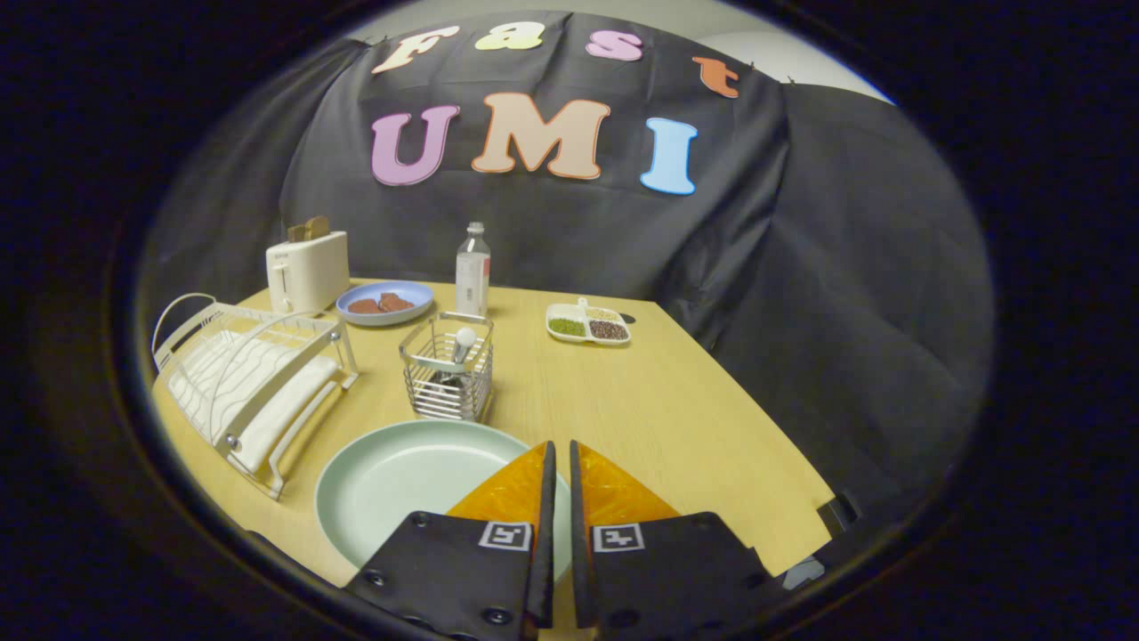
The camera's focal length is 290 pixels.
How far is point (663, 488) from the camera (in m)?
0.25
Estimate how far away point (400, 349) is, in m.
0.24
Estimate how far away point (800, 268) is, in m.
0.70
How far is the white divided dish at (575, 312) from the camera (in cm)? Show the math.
Real span: about 15.9 cm
Edges: (545, 317), (625, 323)
Span in the image = sqrt((625 - 545)^2 + (323 - 317)^2) = 80 px
Distance from the camera = focal length * real span / span in the image = 290 * 15.9 / 80 = 57.6 cm
